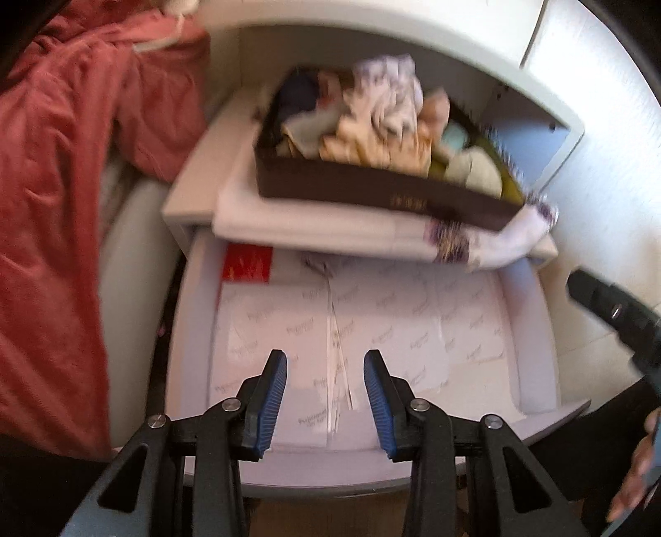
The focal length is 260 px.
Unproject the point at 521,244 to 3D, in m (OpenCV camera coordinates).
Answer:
(0.220, -0.030, 0.232)

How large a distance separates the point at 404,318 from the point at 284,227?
0.588ft

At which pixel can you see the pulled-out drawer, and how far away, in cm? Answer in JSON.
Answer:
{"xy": [533, 331], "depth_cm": 27.3}

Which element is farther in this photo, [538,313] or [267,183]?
[538,313]

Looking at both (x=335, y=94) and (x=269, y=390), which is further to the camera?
(x=335, y=94)

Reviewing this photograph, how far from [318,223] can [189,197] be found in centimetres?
14.0

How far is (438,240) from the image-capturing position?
22.4 cm

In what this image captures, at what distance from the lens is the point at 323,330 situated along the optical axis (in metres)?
0.271

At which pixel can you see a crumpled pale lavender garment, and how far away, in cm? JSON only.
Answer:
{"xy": [390, 95], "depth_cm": 20.3}

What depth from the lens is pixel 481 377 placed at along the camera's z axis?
0.888ft

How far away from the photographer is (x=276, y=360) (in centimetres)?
10.1

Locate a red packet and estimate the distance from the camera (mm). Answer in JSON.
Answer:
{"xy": [248, 263], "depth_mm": 300}

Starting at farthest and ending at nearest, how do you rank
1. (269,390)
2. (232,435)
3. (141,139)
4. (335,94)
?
1. (335,94)
2. (141,139)
3. (269,390)
4. (232,435)

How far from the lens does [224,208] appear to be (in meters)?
0.199

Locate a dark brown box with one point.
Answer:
(372, 192)

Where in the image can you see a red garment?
[53,207]

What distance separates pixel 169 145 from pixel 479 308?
459 mm

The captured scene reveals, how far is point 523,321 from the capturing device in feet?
0.962

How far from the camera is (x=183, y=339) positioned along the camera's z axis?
0.195 metres

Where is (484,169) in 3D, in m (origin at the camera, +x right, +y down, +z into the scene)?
(0.169, -0.111, 0.227)

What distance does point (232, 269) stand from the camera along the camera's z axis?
0.294 m

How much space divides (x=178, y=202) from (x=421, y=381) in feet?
1.078
